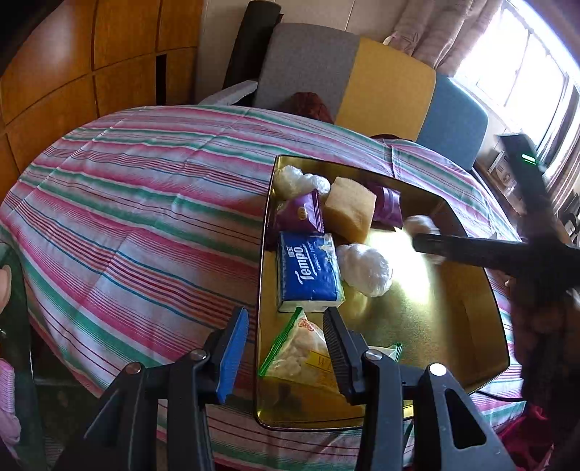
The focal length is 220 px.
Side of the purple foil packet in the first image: right.
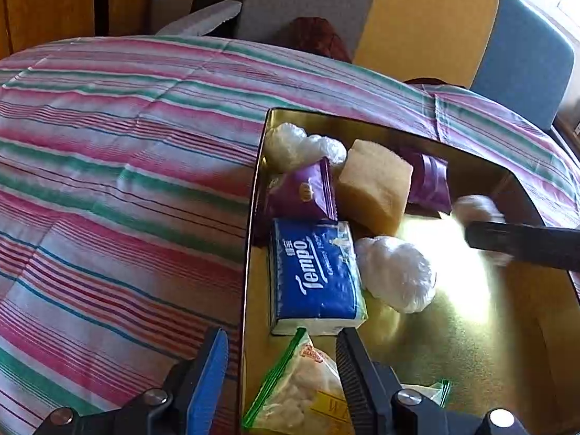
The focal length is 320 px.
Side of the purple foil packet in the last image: right.
